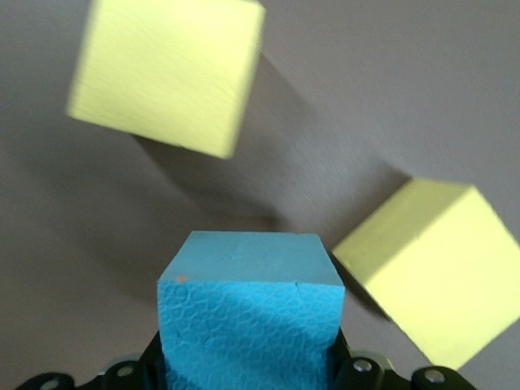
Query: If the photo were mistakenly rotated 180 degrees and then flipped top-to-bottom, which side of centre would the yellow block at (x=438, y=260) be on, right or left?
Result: left
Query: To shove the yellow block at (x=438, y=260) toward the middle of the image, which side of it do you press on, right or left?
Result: right
